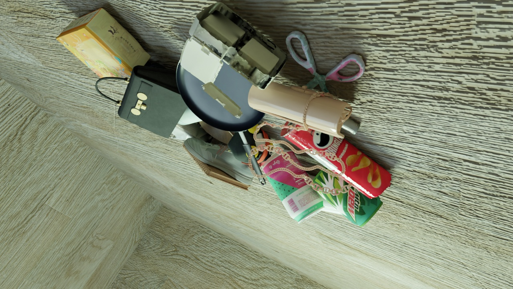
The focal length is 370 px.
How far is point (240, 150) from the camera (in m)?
0.859
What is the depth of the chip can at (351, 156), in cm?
73.3
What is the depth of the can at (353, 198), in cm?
81.8
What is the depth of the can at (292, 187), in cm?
88.7
